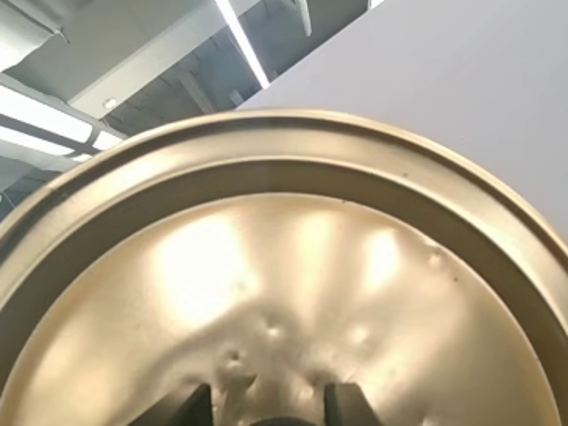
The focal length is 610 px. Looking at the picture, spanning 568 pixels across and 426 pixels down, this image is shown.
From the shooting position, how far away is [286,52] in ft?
12.81

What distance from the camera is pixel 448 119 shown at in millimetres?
459

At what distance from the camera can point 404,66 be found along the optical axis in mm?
483

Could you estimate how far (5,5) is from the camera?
7.835ft

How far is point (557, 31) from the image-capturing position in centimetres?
45.9

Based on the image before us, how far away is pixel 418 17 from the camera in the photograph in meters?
0.49

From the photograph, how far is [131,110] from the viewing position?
372.3 centimetres
